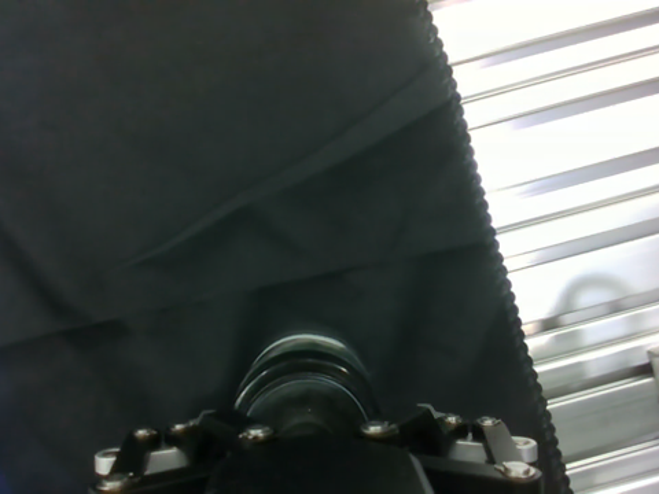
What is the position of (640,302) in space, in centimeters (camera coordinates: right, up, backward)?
(18.2, -3.2, -36.5)

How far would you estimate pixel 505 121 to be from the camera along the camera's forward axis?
36.4cm

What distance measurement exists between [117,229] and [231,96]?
10.2 centimetres

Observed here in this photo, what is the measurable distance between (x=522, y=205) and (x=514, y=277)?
0.141 ft

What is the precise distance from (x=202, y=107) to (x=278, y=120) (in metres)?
0.04

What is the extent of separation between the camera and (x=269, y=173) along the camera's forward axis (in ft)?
1.18

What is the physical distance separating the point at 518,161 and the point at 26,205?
0.941 feet

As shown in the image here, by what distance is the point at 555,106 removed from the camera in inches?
14.34

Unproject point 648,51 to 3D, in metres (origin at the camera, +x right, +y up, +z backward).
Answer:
(0.187, 0.115, -0.365)

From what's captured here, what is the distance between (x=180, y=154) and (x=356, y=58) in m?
0.12

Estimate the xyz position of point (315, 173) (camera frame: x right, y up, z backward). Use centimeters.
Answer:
(-0.8, 4.3, -36.1)

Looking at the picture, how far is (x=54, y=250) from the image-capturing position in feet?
1.18

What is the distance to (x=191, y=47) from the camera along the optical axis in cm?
36.0

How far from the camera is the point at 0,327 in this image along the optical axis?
36.0 centimetres

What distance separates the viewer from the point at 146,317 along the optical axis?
14.18 inches

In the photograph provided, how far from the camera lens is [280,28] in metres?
0.36

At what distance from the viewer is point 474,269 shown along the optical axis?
36.1cm

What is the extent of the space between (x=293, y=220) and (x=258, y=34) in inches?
4.31
